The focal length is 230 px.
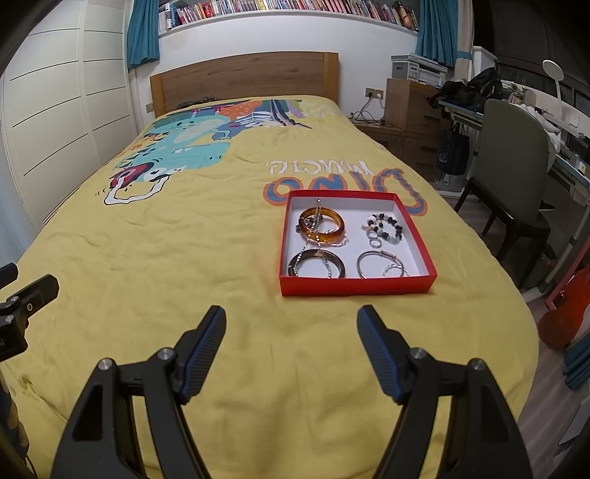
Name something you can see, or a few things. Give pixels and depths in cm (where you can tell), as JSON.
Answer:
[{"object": "dark bangle", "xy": [316, 264]}, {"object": "shallow red box", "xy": [356, 286], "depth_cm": 25.9}, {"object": "yellow bedspread", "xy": [166, 258], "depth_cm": 32.5}, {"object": "wooden headboard", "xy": [243, 79], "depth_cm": 138.2}, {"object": "amber bangle", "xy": [322, 227]}, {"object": "grey chair", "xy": [512, 165]}]

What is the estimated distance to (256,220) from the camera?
0.39m

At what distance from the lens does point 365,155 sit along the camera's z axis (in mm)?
655

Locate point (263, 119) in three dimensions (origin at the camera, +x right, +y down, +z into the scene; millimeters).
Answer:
(-158, -710, 1102)

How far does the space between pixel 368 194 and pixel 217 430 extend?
16.65 inches

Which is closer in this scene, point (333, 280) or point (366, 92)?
point (333, 280)

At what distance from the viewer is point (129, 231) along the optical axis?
1.251ft

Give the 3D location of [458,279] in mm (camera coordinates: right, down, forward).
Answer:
(257, 49, 276)

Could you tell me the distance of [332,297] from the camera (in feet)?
0.88

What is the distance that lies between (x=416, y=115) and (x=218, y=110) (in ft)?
4.67

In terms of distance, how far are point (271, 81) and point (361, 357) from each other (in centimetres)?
186.8

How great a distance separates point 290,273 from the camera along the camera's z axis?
0.987ft

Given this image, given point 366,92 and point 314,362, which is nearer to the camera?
point 314,362

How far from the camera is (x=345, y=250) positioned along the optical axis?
33.5 cm

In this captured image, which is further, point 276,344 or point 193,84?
point 193,84

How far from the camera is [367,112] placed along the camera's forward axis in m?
1.64

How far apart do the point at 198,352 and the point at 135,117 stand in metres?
2.33

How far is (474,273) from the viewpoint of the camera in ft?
0.93
